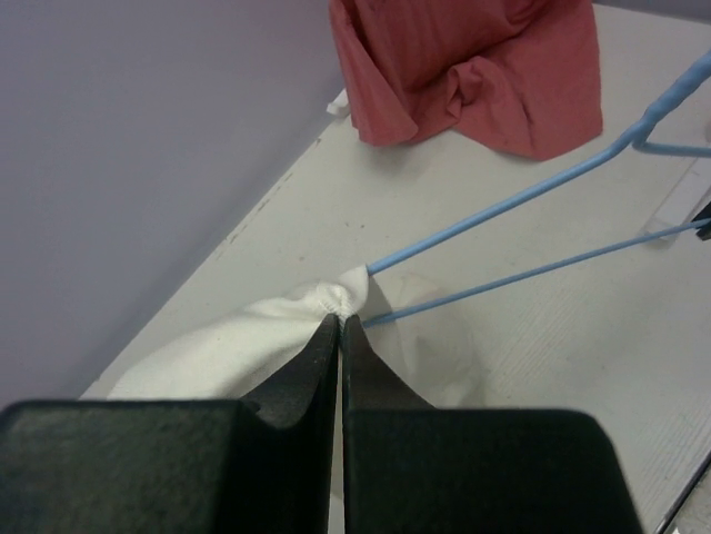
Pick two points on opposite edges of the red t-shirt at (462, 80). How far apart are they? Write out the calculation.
True size ≈ 38.3 cm
Edges: (344, 80), (600, 80)
Size in pixels = 600 - 344 = 256 px
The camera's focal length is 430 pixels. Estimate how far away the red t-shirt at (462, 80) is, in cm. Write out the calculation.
Depth = focal length * true size / size in pixels = 430 * 38.3 / 256 = 64.3 cm
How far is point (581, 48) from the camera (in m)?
0.670
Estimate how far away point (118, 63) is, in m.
0.551
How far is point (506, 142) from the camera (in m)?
0.630
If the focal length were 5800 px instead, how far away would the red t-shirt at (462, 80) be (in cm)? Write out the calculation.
Depth = focal length * true size / size in pixels = 5800 * 38.3 / 256 = 867.7 cm
